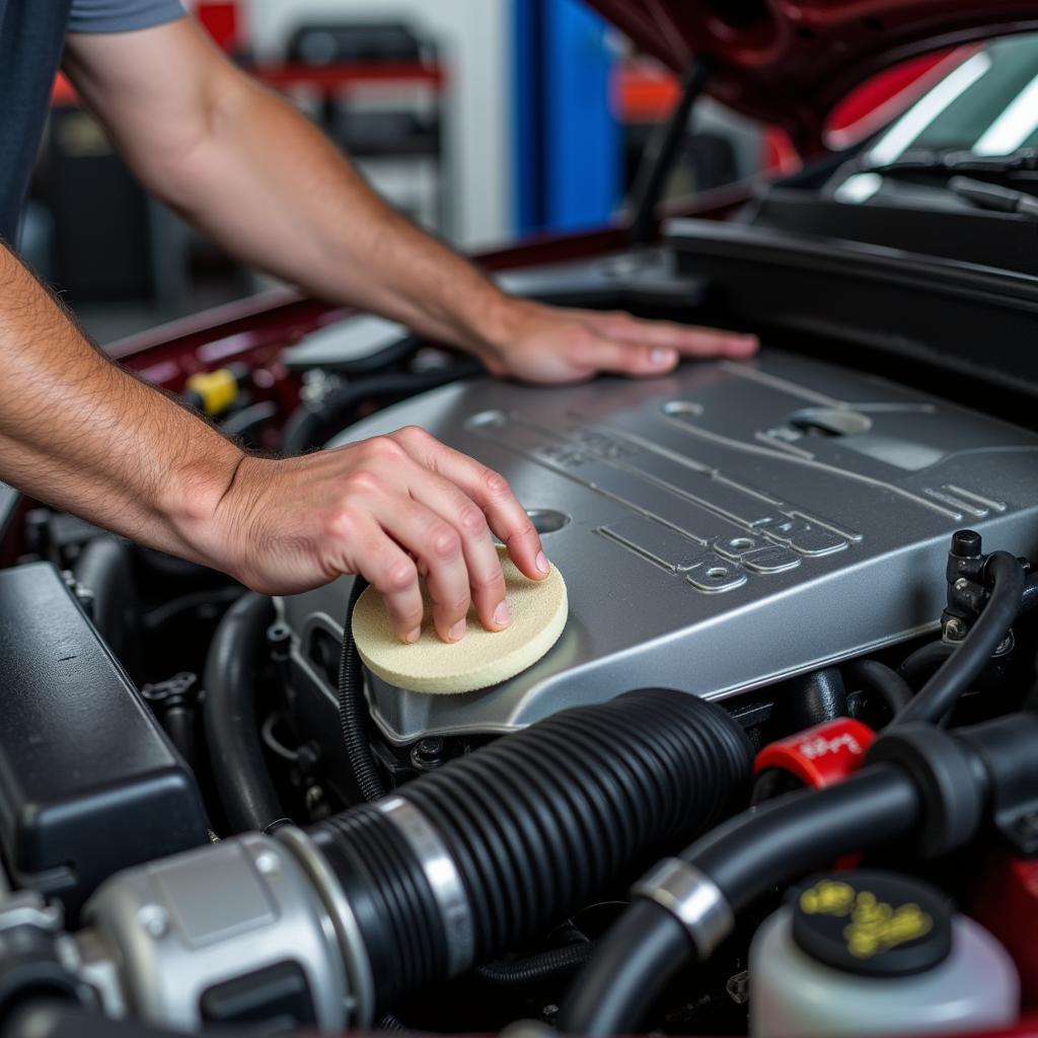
Query: Any idea how wide the corrugated black intake hose near column 530, row 829 is?
Result: 87 mm.
Query: What's the overall length of the metal hose clamp near column 436, row 877?
Result: 84 mm.
Query: real length of the black reservoir cap near column 873, row 923?
Result: 66 mm.
Query: Checking: how far is the metal hose clamp near column 436, row 877 from my camera right now?
Result: 919 mm.
